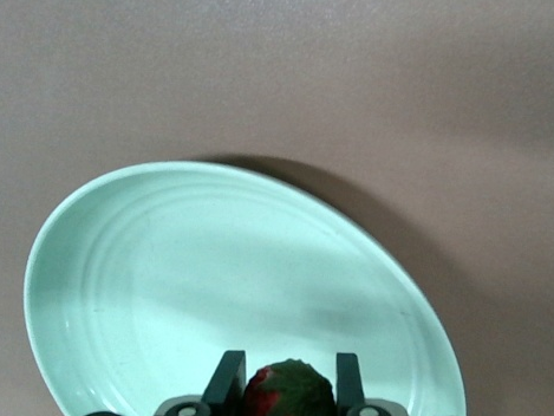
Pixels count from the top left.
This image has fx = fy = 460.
Is the camera closer to the strawberry at 285,413 than to the plate at 150,290? Yes or no?
yes
depth of the spot at pixel 138,391
(Unit: meters) Just the number.
0.243
distance camera the spot at pixel 103,231
(Unit: meters) Just the number.
0.207
What's the camera depth reading for the spot at pixel 8,330? (Unit: meters) Just the number.
0.274
How much distance separates the camera from the spot at pixel 365,190? (Unit: meters) Just the number.
0.168
How far off is the spot at pixel 34,17 from whoever took this picture? (Unit: meters) Just the number.
0.191
How far is the spot at pixel 272,10 from where the picture was taken? (Unit: meters) Just the number.
0.157
Depth of the spot at pixel 471,353 from the viewer? (Unit: meters) Just the number.
0.176
